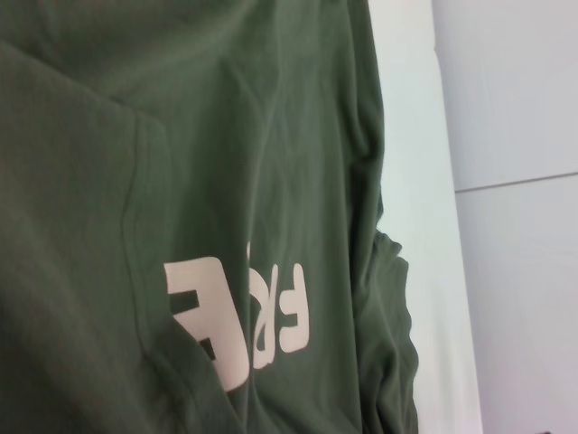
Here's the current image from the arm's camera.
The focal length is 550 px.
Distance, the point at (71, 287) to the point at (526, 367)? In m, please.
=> ~0.700 m.
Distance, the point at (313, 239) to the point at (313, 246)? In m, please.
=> ~0.004 m.
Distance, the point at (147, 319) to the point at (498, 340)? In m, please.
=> ~0.656 m.
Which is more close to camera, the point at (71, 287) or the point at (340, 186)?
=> The point at (71, 287).
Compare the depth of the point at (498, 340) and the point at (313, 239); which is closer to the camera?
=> The point at (313, 239).
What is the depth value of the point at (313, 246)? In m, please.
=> ~0.321 m.
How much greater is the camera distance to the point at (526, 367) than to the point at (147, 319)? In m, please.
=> ~0.534 m.
